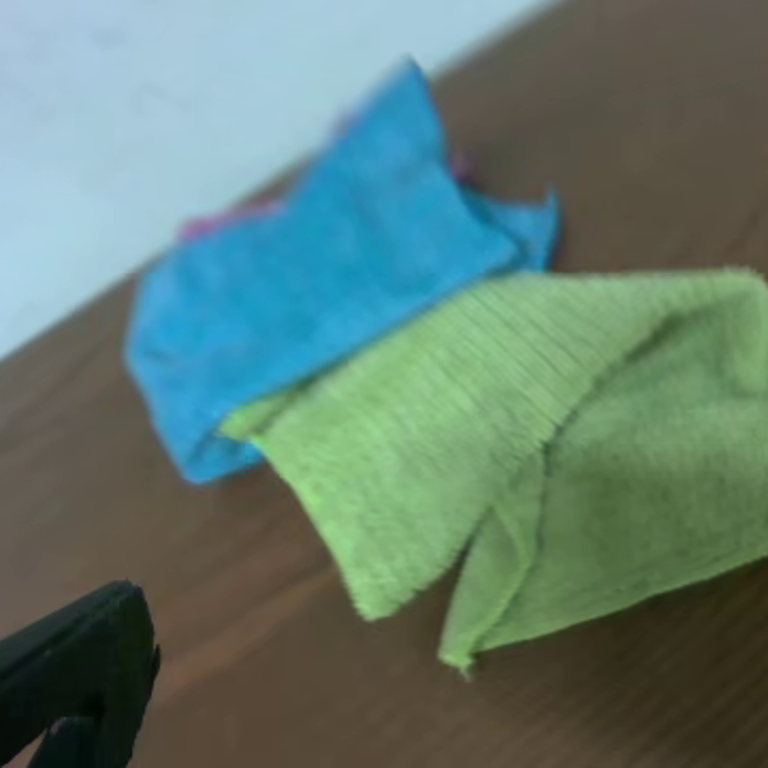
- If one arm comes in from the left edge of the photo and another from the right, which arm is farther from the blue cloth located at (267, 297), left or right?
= right
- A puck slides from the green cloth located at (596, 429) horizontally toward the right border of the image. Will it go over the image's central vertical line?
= no
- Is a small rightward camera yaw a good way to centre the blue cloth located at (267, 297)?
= no
